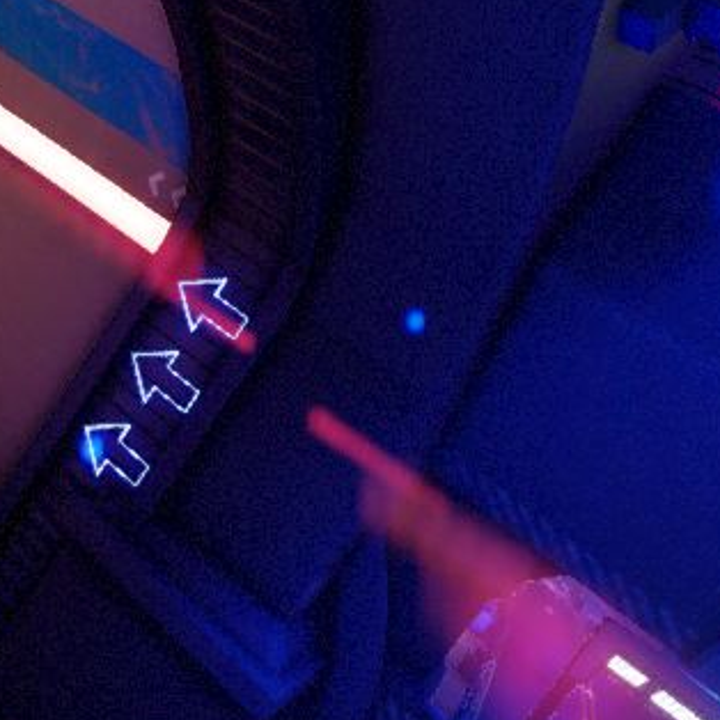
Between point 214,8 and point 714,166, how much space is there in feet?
21.1

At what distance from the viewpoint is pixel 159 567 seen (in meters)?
10.6

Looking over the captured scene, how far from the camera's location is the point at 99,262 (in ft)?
41.6

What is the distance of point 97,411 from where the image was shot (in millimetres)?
11744

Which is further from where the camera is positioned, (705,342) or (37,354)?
(37,354)

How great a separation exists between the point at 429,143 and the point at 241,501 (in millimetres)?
5767

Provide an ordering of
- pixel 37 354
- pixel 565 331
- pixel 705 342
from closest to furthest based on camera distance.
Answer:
pixel 705 342 → pixel 565 331 → pixel 37 354

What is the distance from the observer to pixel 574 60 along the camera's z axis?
6.76 m

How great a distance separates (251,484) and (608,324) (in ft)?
17.9

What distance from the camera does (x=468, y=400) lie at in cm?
1201

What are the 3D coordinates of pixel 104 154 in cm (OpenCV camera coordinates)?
(-450, -357, 1242)

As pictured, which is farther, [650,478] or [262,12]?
[650,478]

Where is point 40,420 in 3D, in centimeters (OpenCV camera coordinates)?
(-580, 110, 1263)

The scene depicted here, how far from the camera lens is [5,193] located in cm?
1321

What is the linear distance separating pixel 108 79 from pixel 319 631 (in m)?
9.80

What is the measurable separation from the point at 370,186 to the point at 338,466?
3947 mm

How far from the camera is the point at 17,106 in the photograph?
12887 millimetres

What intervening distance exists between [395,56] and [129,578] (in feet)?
25.9

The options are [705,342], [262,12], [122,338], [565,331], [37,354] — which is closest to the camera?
[262,12]

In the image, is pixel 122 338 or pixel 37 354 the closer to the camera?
pixel 122 338

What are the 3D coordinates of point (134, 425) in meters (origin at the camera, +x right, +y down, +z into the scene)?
(-3.70, 1.07, 11.53)

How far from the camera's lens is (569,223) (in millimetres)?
10043

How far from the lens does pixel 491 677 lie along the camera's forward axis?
3123cm
